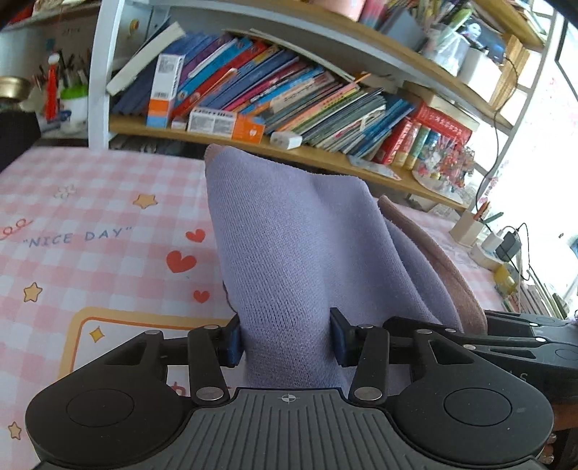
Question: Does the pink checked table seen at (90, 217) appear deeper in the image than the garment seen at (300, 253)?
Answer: yes

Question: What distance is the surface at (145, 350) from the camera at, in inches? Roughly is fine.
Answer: Roughly 3 inches from the viewpoint.

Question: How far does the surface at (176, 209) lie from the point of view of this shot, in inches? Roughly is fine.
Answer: Somewhere near 13 inches.

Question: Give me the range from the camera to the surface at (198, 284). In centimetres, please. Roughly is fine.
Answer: Its depth is about 27 centimetres.

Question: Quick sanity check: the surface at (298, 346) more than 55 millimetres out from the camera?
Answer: yes

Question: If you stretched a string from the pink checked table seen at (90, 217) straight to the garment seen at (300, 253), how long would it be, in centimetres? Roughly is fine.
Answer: Roughly 30 centimetres in a straight line.

